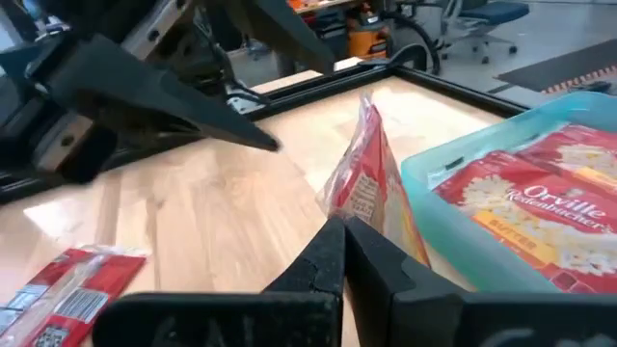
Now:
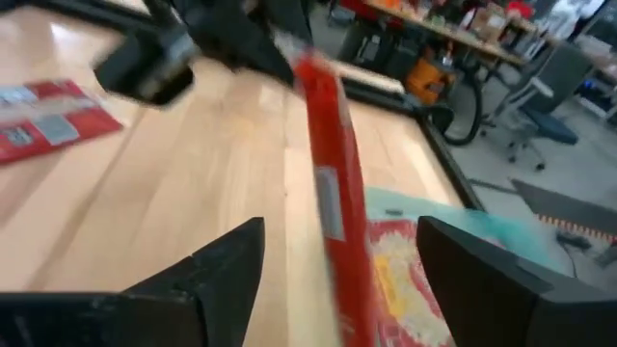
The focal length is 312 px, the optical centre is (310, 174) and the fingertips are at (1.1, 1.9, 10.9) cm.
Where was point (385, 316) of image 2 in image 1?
[540, 269]
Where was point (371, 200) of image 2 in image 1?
[424, 167]
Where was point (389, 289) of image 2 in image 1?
[520, 238]
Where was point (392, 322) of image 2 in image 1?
[554, 270]
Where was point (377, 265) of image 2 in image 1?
[486, 223]
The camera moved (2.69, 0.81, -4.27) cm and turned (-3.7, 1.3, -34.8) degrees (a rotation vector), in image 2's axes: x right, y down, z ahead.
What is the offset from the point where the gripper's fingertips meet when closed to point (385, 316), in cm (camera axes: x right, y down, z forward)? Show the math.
In image 1: (540, 269)
Lens distortion: small
Without the rotation = (540, 269) rotated by (3.7, -1.3, 34.8) degrees = (438, 354)
Shift in x = 438 - 385 = 53 px
Pixels from centre = 438 - 310 = 128 px
Depth = (focal length · move right - pixels from centre · move ahead) / shift = (312 · 2.69 - 128 · (-4.27)) / 53 = (839.28 - (-546.56)) / 53 = 1385.84 / 53 = 26.1 cm
Right of the camera = (x - centre x) · depth / focal length = (385 - 310) · 26.1 / 312 = 6.3 cm
Down from the camera = (y - centre y) · depth / focal length = (316 - 174) · 26.1 / 312 = 11.9 cm
From the fingertips = (right, down, depth) - fingertips = (6.3, 11.9, 26.1) - (1.1, 1.9, 10.9) = (5.2, 10.0, 15.2) cm
Is that point where the fingertips would close? no
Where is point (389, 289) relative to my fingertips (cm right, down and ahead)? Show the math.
In image 1: (520, 238)
Lens distortion: small
Without the rotation = (520, 238) rotated by (3.7, -1.3, 34.8) degrees = (440, 320)
Shift in x = 440 - 389 = 51 px
Pixels from centre = 440 - 310 = 130 px
Depth = (focal length · move right - pixels from centre · move ahead) / shift = (312 · 2.69 - 130 · (-4.27)) / 51 = (839.28 - (-555.1)) / 51 = 1394.38 / 51 = 27.3 cm
Right of the camera = (x - centre x) · depth / focal length = (389 - 310) · 27.3 / 312 = 6.9 cm
Down from the camera = (y - centre y) · depth / focal length = (289 - 174) · 27.3 / 312 = 10.1 cm
From the fingertips = (right, down, depth) - fingertips = (6.9, 10.1, 27.3) - (1.1, 1.9, 10.9) = (5.8, 8.2, 16.4) cm
Is that point where the fingertips would close? no
